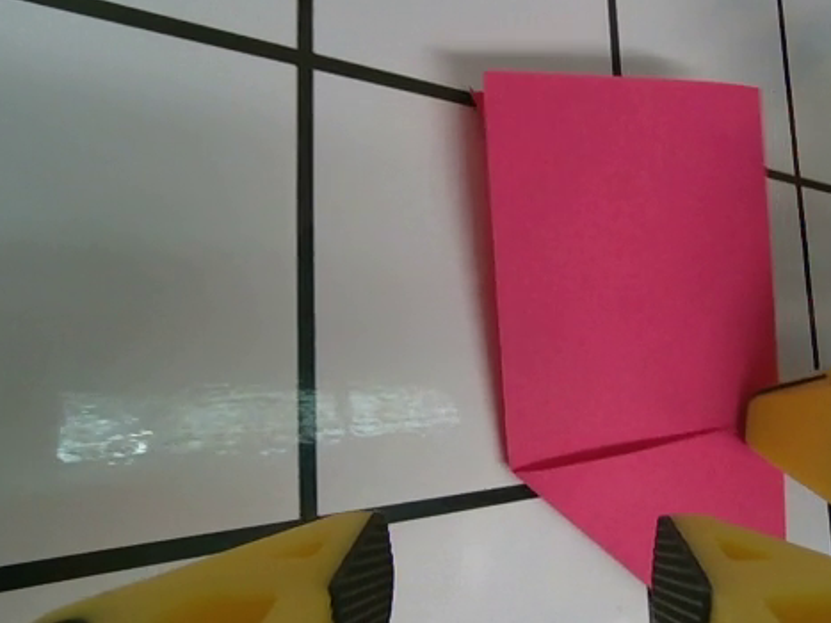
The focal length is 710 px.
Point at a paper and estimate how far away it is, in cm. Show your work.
Pixel: (629, 205)
Edge pixels: (620, 78), (650, 560)
Size in pixels = sqrt((650 - 620)**2 + (560 - 78)**2) = 483 px
Physical size ~ 13.3 cm
Depth = focal length * physical size / size in pixels = 710 * 13.3 / 483 = 19.6 cm
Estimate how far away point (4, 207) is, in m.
0.12
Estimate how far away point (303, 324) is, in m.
0.15
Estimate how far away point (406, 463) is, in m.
0.16
